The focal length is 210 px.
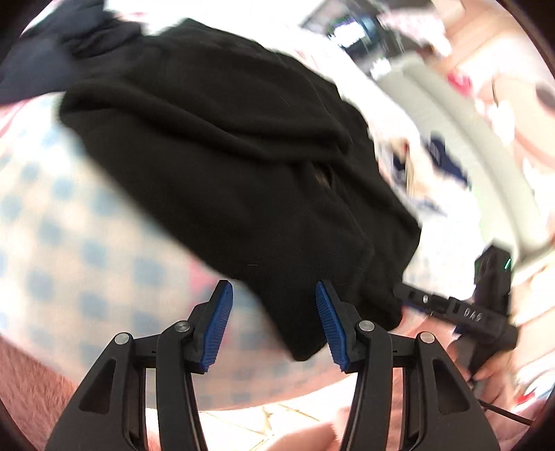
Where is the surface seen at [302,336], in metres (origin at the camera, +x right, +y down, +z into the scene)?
(0.020, 0.072, 0.127)

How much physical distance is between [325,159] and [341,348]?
166 millimetres

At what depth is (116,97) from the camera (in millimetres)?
101

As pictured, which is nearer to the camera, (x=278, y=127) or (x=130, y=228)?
(x=130, y=228)

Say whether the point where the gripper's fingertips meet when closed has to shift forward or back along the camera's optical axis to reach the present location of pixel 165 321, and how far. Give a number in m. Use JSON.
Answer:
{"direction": "back", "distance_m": 0.035}

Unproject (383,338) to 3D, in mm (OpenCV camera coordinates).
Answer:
(41, 42, 64)

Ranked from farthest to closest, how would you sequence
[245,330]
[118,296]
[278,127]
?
[278,127] → [245,330] → [118,296]

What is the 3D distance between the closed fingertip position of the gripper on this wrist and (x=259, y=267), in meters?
0.012

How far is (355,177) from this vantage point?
20.7 centimetres

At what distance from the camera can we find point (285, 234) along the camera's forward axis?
0.141 meters

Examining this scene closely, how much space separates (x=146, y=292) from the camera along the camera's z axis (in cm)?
9.4

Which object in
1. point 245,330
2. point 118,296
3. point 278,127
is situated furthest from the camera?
point 278,127

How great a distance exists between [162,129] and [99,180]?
0.179ft

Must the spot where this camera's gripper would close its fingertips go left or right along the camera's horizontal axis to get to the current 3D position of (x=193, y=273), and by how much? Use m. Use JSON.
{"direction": "left", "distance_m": 0.045}

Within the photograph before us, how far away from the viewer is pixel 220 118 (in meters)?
0.142

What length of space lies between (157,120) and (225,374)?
0.552 feet

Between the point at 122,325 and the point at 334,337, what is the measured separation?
0.104 metres

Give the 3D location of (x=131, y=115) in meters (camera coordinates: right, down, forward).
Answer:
(-0.098, -0.078, 0.110)

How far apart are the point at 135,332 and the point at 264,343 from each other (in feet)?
0.256

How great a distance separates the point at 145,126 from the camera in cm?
11.3

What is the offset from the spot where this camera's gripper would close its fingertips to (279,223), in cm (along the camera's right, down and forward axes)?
(0.5, -3.7, 1.3)

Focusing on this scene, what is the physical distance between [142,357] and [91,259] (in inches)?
2.36

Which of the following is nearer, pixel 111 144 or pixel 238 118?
pixel 111 144

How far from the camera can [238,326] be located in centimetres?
11.6

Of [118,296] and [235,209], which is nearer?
[118,296]

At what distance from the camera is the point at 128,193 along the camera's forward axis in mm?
102

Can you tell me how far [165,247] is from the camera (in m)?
0.108
